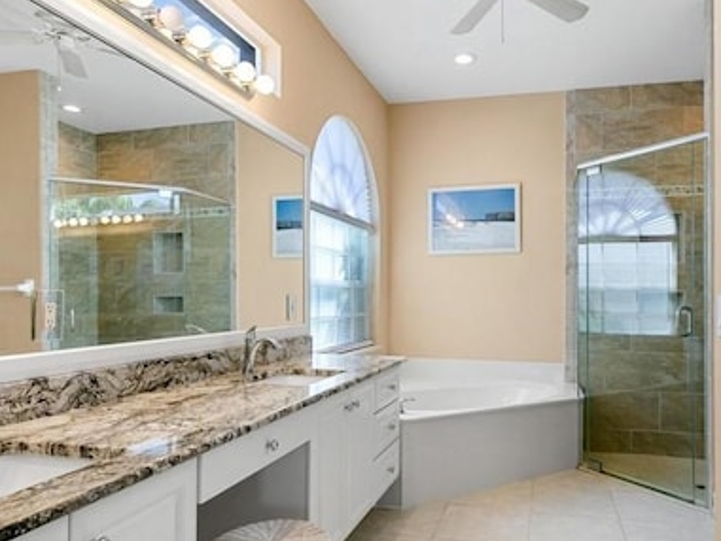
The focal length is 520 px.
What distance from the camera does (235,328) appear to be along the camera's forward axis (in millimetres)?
2395

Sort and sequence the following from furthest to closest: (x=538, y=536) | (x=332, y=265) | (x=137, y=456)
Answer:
(x=332, y=265) > (x=538, y=536) > (x=137, y=456)

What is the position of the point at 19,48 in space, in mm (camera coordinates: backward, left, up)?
(-1533, 882, 580)

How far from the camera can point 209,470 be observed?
1267mm

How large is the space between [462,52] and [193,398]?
2876 mm

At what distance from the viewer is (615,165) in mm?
3619

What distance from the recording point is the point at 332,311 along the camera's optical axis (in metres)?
3.72

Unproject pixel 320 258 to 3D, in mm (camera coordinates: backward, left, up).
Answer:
(-3545, 240, 71)

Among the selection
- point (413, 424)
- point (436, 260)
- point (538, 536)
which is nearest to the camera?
point (538, 536)

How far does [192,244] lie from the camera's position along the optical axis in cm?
222

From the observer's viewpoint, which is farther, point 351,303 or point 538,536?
point 351,303

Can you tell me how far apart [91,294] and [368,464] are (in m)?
1.33

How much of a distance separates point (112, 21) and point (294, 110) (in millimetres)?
1164

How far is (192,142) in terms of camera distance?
2.20 m

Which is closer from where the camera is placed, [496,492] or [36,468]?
[36,468]

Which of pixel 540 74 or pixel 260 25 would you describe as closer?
pixel 260 25

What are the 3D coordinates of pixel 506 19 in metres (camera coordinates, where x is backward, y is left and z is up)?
(-3.09, -0.88, 1.48)

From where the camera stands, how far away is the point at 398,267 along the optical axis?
4.55m

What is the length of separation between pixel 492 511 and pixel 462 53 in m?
2.92

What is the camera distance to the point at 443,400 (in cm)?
395

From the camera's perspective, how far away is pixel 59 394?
154cm

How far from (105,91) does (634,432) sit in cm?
359

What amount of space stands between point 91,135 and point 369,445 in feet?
5.32
